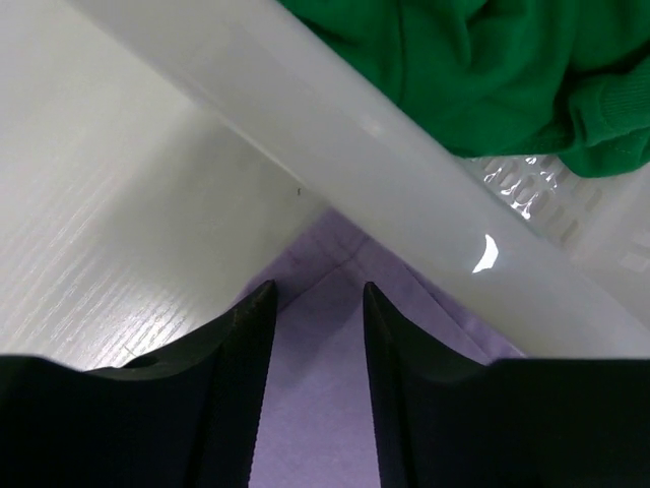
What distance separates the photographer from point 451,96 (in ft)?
0.348

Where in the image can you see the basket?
(406, 172)

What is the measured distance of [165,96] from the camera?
0.138m

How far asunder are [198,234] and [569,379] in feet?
0.438

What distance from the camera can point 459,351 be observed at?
17.1 centimetres

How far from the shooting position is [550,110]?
0.120 metres

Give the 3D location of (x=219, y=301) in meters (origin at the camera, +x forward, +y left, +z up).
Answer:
(0.151, 0.043, -0.023)

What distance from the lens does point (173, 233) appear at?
0.145 metres

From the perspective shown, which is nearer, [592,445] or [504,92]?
[592,445]

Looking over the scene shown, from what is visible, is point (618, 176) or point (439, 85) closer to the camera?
point (439, 85)

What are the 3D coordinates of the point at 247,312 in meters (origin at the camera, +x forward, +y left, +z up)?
(0.111, 0.024, -0.020)

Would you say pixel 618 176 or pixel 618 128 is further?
pixel 618 176

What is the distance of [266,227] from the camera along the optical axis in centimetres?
15.0

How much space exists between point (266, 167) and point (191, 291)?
5.4cm

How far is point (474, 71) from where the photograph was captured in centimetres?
10.4

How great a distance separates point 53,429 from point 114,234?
118 millimetres

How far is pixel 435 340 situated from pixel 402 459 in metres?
0.032

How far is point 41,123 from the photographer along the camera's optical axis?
133 mm
